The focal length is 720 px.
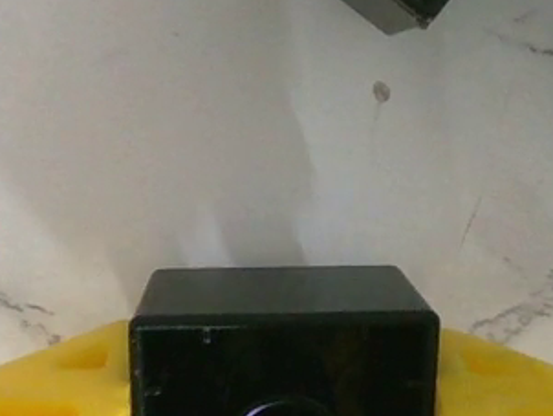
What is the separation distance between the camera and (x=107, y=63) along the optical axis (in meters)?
0.094

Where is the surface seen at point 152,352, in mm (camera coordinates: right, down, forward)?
(-13, 15, 77)

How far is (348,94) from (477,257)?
0.030 metres

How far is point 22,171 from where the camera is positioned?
3.75 inches

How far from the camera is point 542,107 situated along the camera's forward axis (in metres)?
0.099

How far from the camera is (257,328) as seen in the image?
0.253 feet

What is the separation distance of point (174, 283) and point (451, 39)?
0.049 metres

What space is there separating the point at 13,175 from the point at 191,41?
30 millimetres

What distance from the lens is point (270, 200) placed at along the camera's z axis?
0.099 meters

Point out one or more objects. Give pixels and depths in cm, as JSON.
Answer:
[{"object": "black lego", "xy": [281, 372], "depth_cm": 7.9}]

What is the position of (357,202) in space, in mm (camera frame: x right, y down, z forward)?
(11, -1, 100)

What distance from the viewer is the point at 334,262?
101mm

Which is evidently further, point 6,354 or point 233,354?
point 6,354

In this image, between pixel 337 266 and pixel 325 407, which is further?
pixel 337 266

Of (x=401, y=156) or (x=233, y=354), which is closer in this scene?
(x=233, y=354)

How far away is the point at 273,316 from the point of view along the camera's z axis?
77 millimetres

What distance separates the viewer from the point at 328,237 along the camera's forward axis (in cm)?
10.0
